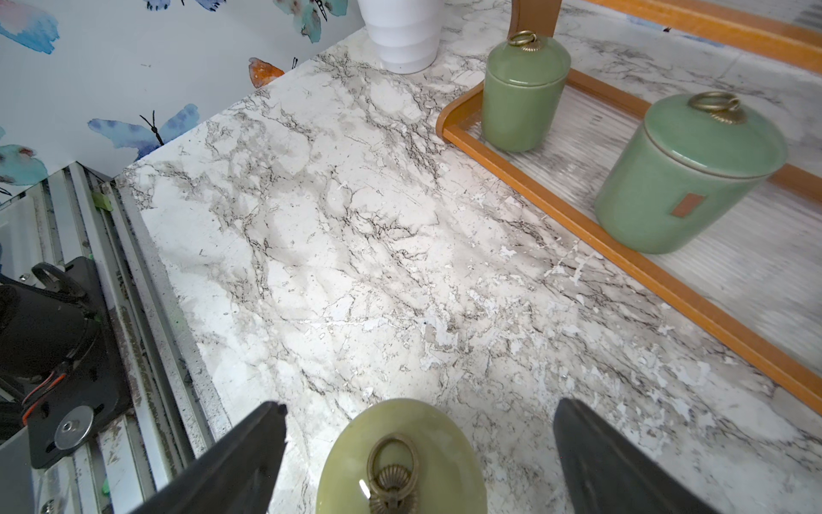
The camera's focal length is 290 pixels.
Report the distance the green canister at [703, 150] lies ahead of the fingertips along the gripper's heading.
Approximately 0.123 m
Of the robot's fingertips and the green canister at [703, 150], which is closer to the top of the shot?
The green canister at [703, 150]
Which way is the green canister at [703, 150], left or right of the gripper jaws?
Right
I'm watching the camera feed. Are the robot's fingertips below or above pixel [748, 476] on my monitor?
Above
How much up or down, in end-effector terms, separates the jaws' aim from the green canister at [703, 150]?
0.062 m up
